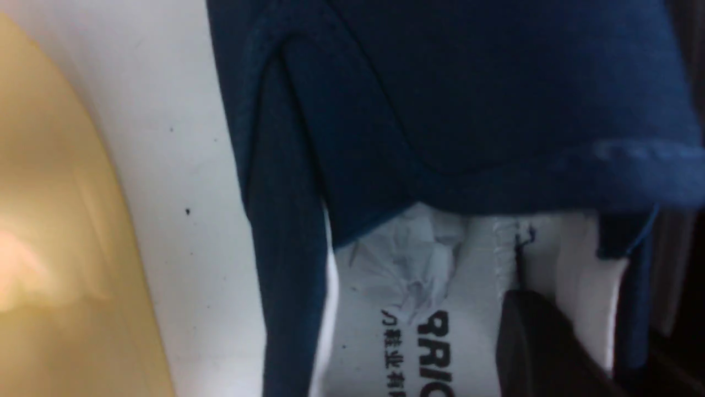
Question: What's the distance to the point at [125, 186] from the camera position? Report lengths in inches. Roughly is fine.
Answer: The depth is 6 in.

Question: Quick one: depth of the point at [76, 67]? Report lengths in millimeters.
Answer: Depth: 146 mm.

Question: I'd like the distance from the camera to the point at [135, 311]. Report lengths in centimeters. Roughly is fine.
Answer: It's roughly 16 cm from the lens.

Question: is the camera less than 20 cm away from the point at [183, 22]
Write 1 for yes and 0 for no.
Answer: 1

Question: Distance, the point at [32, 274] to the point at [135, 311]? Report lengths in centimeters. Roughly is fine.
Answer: Roughly 3 cm in a straight line.

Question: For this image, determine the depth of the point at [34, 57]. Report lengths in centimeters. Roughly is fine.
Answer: Roughly 14 cm.

